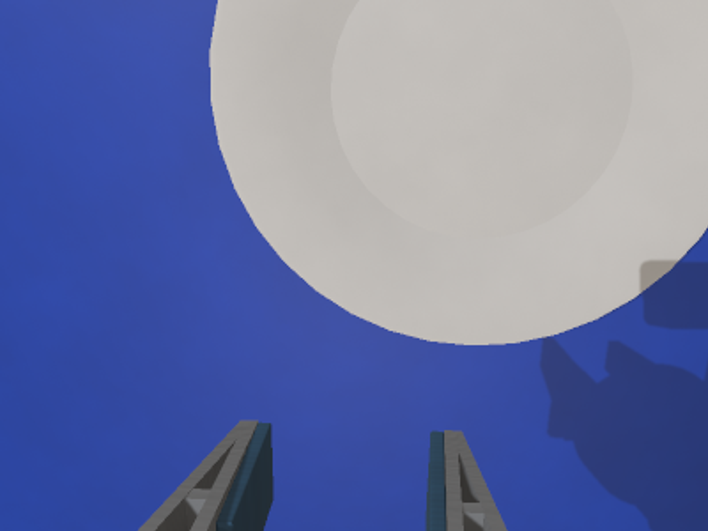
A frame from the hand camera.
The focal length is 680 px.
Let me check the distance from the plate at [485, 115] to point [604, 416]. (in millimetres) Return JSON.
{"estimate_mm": 192}
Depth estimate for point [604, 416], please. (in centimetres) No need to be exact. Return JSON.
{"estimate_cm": 39}
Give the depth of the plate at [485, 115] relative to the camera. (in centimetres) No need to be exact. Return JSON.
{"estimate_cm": 33}
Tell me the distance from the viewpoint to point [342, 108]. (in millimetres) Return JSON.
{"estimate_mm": 337}
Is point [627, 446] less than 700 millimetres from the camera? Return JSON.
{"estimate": true}
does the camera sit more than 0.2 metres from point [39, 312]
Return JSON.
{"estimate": true}
